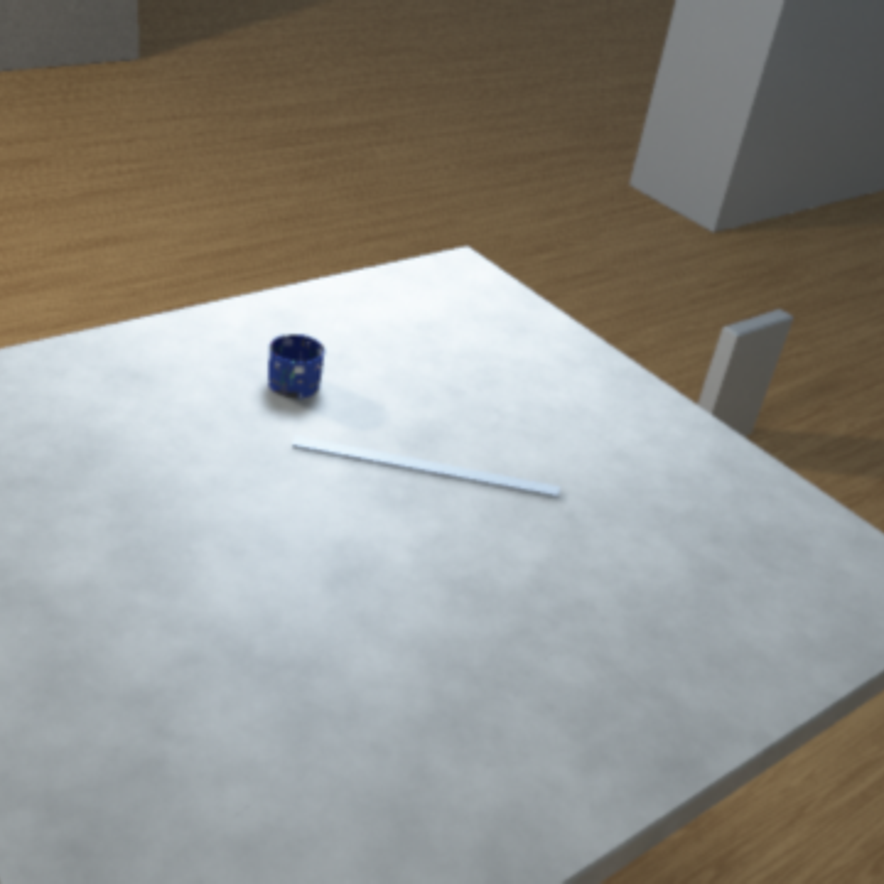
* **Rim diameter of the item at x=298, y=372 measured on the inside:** 2 in
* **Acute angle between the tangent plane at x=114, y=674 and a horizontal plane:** 0 degrees
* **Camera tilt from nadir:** 55 degrees
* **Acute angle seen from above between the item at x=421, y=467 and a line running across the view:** 7 degrees
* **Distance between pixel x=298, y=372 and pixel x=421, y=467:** 5 in
